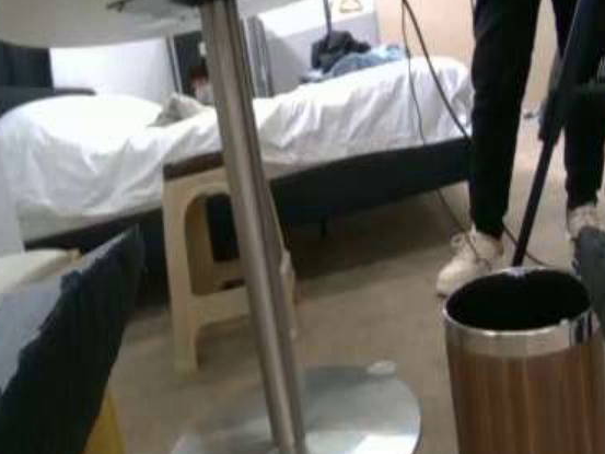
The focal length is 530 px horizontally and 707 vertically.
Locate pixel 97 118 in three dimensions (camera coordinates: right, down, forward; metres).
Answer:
(-0.900, -0.358, 2.381)

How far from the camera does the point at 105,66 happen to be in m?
3.795

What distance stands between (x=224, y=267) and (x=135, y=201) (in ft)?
2.038

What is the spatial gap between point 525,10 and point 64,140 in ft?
6.046

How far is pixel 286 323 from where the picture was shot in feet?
3.789

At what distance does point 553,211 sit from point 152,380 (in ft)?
5.096

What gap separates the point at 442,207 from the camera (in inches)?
103.11

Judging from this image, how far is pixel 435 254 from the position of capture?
204.1cm

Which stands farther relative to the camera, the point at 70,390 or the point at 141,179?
the point at 141,179

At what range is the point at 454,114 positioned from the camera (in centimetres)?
216.3

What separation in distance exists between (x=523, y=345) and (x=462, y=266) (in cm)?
106.5

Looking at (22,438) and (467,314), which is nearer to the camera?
(22,438)

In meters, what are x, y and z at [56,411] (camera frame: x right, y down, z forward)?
(-0.042, 0.024, 0.091)

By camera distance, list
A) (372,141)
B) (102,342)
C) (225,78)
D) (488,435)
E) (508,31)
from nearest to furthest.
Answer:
(102,342) < (488,435) < (225,78) < (508,31) < (372,141)

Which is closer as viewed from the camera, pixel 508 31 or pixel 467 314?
pixel 467 314

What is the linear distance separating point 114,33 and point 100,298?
1.069 m

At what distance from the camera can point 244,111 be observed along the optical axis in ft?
3.522

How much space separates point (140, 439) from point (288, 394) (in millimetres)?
446

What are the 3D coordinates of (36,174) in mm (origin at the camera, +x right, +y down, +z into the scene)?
(-1133, -168, 2305)

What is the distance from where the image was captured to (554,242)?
178.4 centimetres

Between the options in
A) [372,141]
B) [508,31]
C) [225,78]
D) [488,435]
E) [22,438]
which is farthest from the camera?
[372,141]

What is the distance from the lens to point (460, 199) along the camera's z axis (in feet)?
8.017

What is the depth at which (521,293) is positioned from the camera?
851 mm
